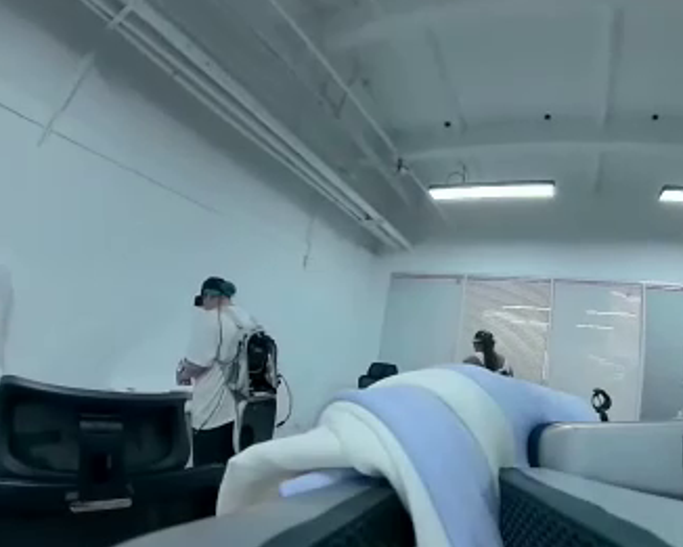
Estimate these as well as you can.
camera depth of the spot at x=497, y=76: 2.22 meters
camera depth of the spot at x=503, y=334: 3.00 meters
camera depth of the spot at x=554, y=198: 3.08 meters
